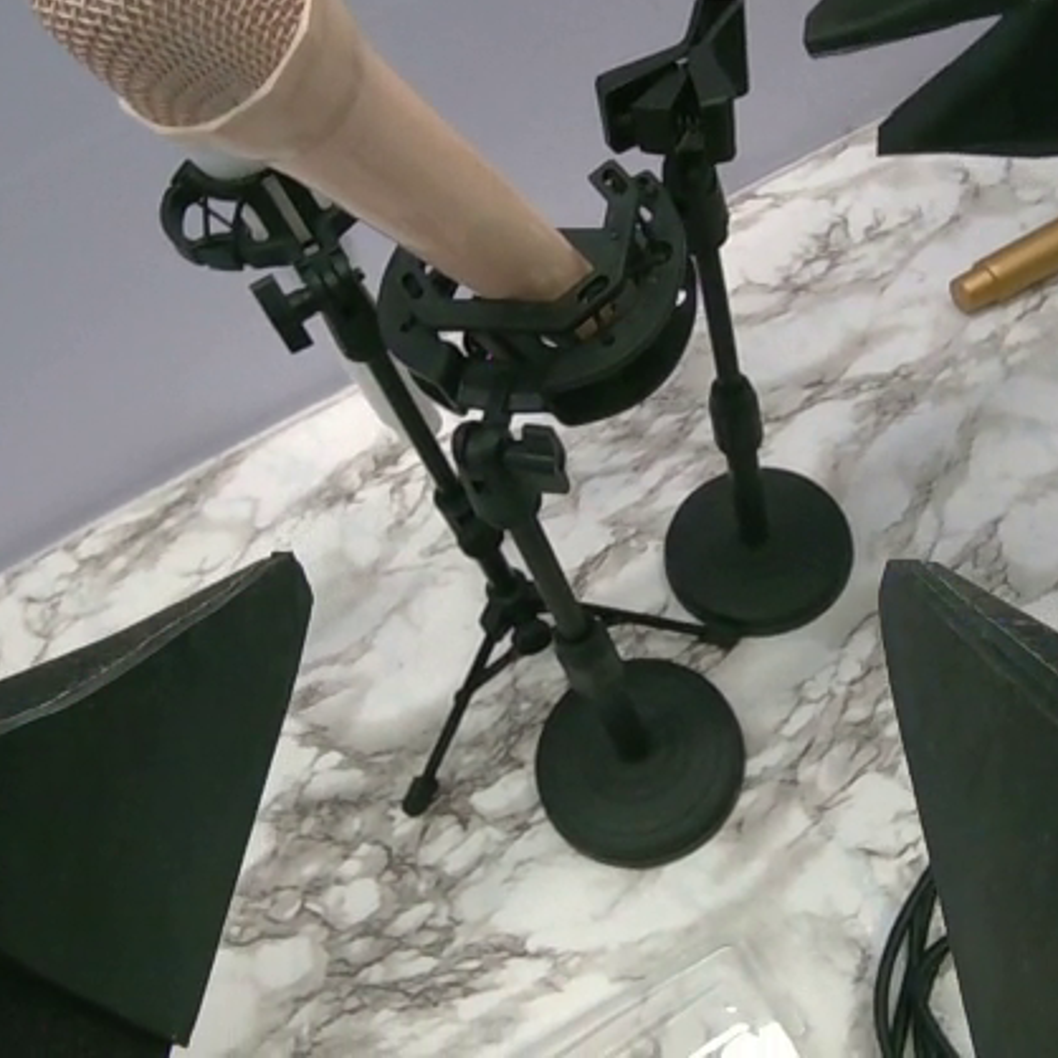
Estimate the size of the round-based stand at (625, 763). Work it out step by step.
Actual size ~ 10.8 cm
Endpoints: (537, 763), (745, 763)
Apparent size = 745 - 537 = 208 px
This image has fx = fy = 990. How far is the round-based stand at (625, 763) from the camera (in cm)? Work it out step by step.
Distance = focal length * actual size / apparent size = 990 * 10.8 / 208 = 51.4 cm
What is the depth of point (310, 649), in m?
0.601
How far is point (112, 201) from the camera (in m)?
0.574
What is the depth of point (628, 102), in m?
0.349
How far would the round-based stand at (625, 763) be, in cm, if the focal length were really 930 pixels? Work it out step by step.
Distance = focal length * actual size / apparent size = 930 * 10.8 / 208 = 48.3 cm
